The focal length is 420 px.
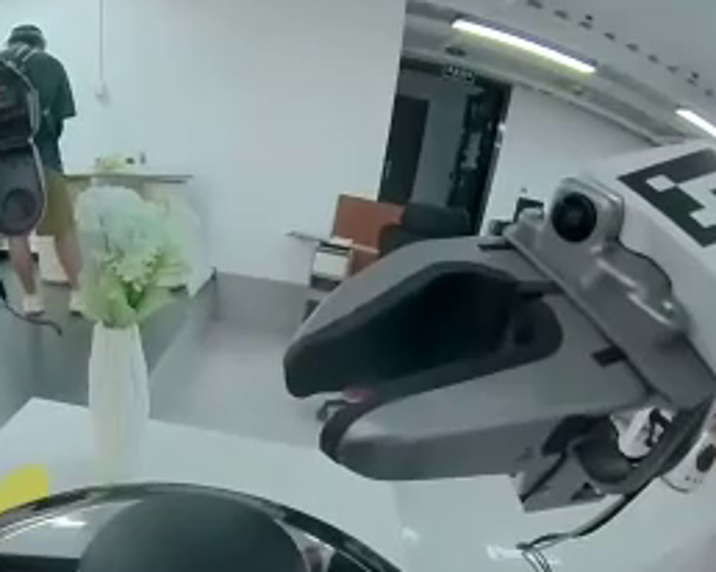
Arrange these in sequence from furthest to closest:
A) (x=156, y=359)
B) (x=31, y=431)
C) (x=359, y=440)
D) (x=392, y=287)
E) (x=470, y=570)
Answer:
(x=156, y=359)
(x=470, y=570)
(x=31, y=431)
(x=392, y=287)
(x=359, y=440)

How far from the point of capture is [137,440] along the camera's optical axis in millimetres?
423

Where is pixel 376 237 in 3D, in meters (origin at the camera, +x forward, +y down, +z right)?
(2.960, -0.316, 0.119)

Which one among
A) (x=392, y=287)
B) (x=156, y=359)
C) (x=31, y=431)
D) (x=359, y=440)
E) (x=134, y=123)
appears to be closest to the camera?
(x=359, y=440)

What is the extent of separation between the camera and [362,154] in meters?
3.064

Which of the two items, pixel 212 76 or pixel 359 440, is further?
pixel 212 76

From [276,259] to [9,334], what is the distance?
6.259 ft

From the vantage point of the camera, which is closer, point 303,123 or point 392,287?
point 392,287

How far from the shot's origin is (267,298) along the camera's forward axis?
10.022 ft

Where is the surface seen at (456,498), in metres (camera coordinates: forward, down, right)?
(1.836, 0.917, 0.499)

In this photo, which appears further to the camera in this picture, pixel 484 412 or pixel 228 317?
pixel 228 317

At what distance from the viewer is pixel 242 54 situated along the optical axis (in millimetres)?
2774

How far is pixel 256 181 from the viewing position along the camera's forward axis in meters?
2.983

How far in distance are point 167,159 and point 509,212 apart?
168.94 inches

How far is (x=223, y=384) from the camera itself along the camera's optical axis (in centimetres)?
215.2

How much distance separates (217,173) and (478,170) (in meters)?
4.130

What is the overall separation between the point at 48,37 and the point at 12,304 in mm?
2022

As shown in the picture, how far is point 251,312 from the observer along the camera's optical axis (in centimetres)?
302.3

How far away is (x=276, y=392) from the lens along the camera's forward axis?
2.210 metres

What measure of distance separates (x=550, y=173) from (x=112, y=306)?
6.128 metres

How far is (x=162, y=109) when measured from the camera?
2.762 m

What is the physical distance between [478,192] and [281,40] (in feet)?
12.542

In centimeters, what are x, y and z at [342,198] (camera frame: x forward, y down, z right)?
(307.4, -59.9, -9.2)
